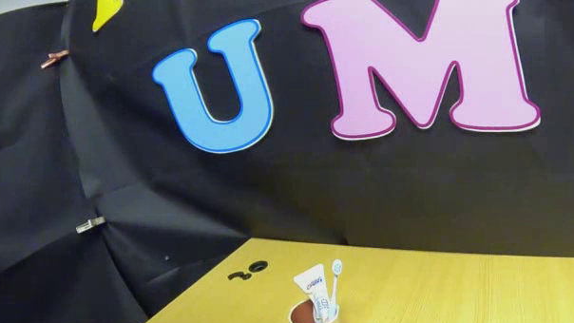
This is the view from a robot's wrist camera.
Which one is more distant from the lens: point (352, 225) or point (443, 181)? Tell me briefly.
Answer: Of point (352, 225) and point (443, 181), the more remote from the camera is point (352, 225).
Is it the case that point (234, 268) is closer to the camera than point (94, 184)? (yes/no)
Answer: yes
Please report the distance between the lens and point (507, 180). Tell me briefly.
Answer: Relative to the camera, point (507, 180) sits at a depth of 43.8cm.
Please estimate how far point (518, 304) lies from point (352, 225). Tell me briefly.
Answer: The estimated distance from point (352, 225) to point (518, 304) is 41.3cm.
Find the depth of point (518, 304). Tell me briefly.
Answer: From the viewpoint of this photo, point (518, 304) is 35.1cm away.
Find the distance between point (191, 262) and the camera. Tell me briefly.
Answer: The distance between the lens and point (191, 262) is 95.9cm.
Roughly how far is point (191, 262) from point (443, 181) in the actual scene? Tell me briefly.
Answer: Going straight from point (191, 262) to point (443, 181) covers 84.0cm.
